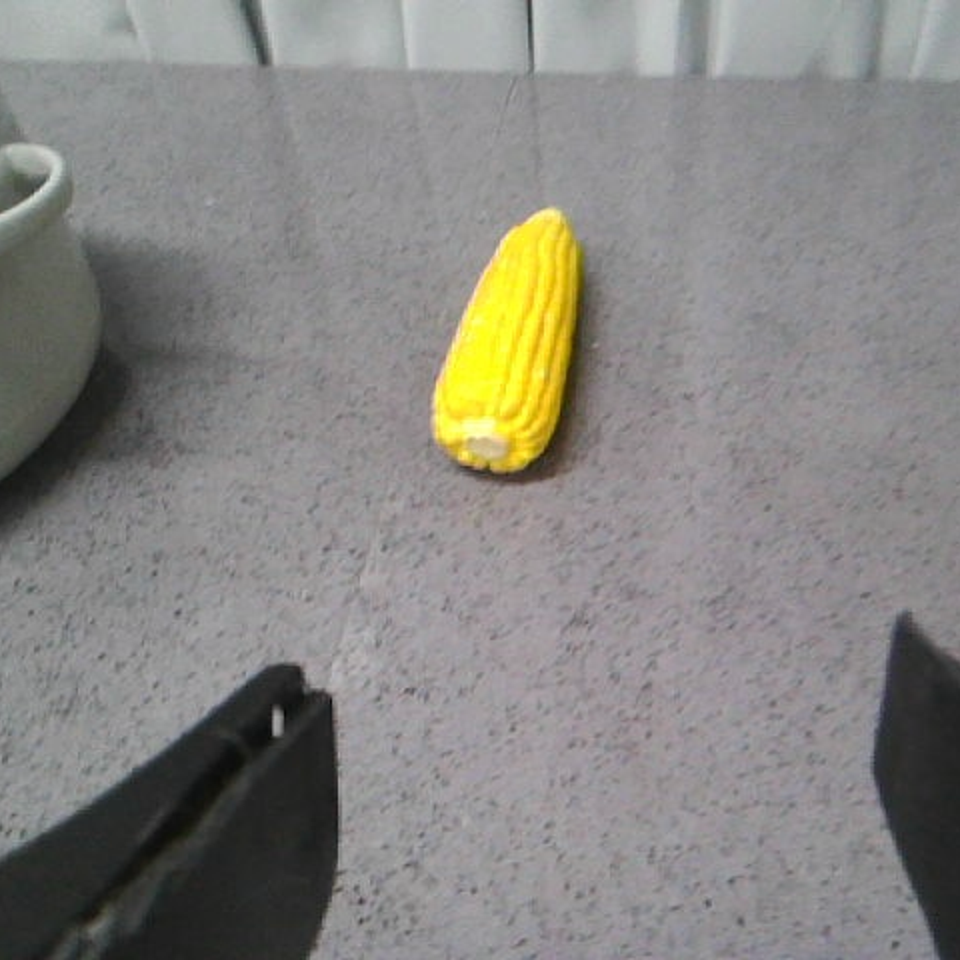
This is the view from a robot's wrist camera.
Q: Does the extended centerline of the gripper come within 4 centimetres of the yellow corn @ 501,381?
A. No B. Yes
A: A
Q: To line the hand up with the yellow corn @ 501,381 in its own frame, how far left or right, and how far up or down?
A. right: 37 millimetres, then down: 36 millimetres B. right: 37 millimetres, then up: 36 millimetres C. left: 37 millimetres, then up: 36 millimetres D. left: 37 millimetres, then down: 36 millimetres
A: D
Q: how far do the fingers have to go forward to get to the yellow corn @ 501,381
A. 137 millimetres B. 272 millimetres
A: B
